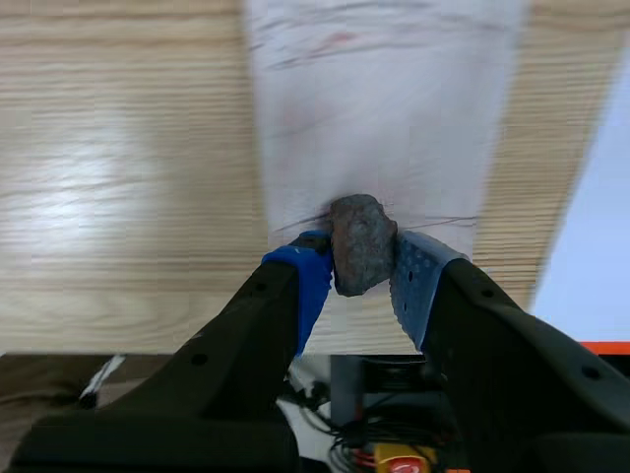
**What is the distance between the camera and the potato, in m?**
Not in view.

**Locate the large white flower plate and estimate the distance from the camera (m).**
No large white flower plate visible.

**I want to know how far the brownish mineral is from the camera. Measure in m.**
0.129 metres.

